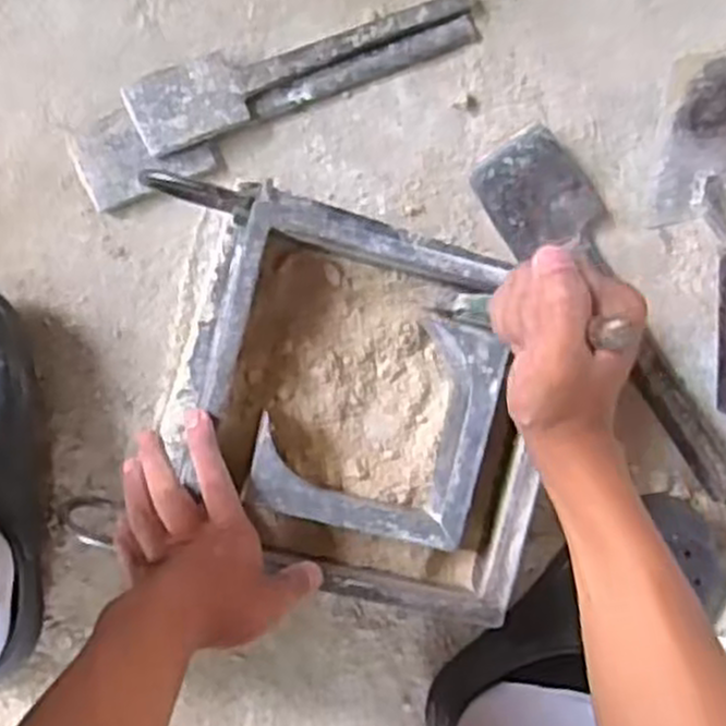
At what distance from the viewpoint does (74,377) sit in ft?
2.115

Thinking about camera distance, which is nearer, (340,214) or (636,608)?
(636,608)

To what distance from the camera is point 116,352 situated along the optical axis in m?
0.651

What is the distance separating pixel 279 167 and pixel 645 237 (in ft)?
0.998

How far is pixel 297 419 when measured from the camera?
589 millimetres

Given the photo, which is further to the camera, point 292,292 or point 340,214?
point 340,214

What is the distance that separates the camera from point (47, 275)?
0.642 meters

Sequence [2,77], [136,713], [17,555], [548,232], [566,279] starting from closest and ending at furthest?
[136,713] < [566,279] < [17,555] < [2,77] < [548,232]

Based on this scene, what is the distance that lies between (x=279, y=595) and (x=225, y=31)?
0.431 m

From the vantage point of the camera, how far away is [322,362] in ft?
1.957

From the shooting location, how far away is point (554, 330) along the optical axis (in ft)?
1.307

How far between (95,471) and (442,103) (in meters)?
0.394

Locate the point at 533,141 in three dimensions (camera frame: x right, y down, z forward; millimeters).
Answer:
(131, -171, 692)

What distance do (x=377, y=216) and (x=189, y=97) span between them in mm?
168

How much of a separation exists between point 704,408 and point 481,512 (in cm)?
25.7

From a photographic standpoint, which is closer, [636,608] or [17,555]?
[636,608]

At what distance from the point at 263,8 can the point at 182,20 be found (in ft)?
0.209

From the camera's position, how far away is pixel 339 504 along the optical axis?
56.0cm

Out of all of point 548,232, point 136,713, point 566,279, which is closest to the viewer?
point 136,713

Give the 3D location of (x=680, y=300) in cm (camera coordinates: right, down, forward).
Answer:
(26.2, -5.1, 74.0)

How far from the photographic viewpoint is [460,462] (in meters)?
0.575

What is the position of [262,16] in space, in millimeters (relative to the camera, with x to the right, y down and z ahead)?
(-79, -267, 685)

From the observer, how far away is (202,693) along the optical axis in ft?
2.181
